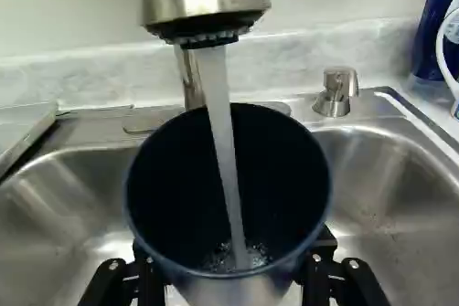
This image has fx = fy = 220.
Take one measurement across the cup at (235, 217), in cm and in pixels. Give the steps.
Real size ≈ 8.6 cm
Edge pixels: (133, 160), (304, 255)
Apparent size = √((304 - 133)² + (255 - 160)²) = 196 px
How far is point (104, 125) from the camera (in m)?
0.346
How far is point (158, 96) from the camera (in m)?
0.385
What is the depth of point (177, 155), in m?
0.129
